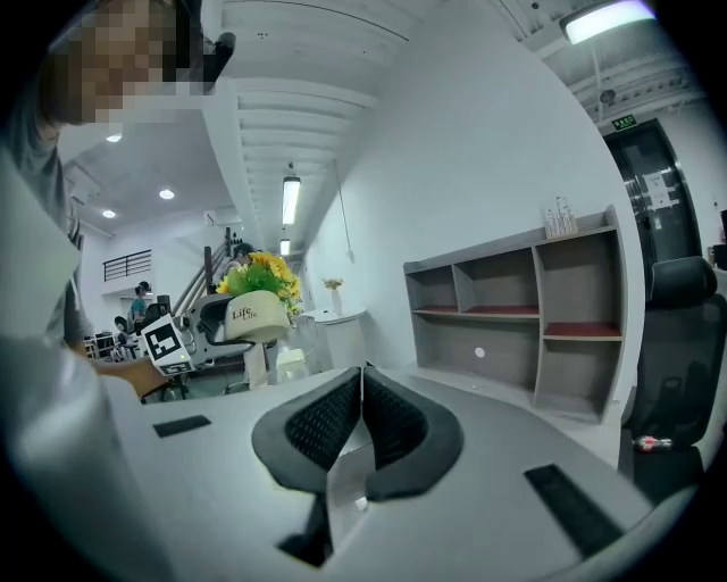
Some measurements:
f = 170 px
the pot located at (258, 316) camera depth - 27 centimetres
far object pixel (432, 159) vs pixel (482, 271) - pixel (432, 159)
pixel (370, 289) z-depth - 152 centimetres
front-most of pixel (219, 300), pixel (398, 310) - pixel (219, 300)
